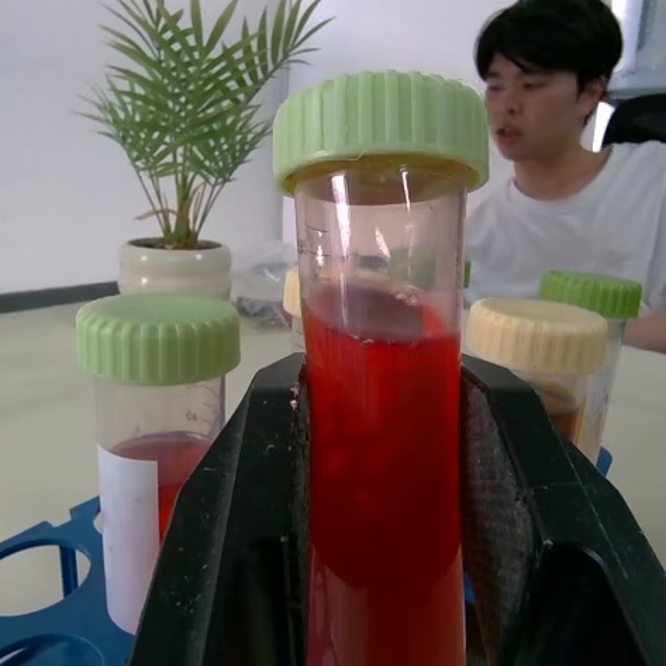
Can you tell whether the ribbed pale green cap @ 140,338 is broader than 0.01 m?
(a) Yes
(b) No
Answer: a
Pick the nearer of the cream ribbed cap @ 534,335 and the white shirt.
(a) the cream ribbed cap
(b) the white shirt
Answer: a
